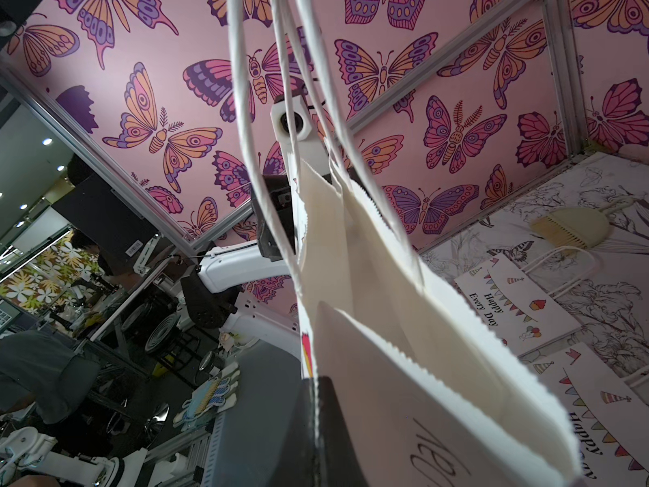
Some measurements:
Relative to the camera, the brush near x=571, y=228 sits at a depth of 23.2in.
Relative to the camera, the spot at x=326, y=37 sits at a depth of 23.1in.
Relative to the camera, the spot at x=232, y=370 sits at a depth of 35.6in.
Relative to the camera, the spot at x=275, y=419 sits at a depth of 27.4in.
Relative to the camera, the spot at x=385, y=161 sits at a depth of 28.6in.
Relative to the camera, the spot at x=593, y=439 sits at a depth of 15.1in.
